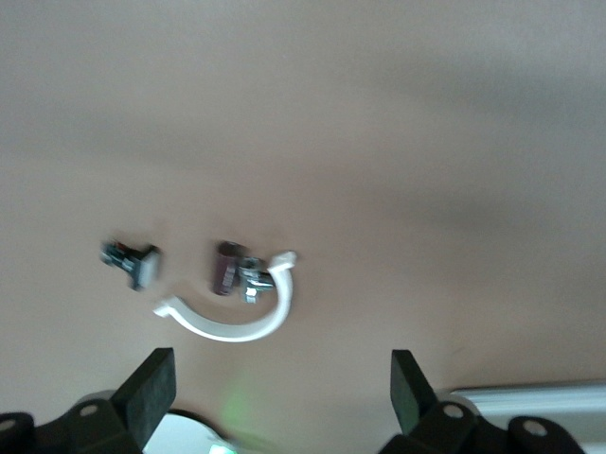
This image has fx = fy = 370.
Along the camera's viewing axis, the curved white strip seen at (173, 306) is 474 mm out.
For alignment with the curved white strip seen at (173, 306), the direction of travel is left.
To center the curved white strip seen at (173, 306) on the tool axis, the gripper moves 161 mm left and 63 mm down.
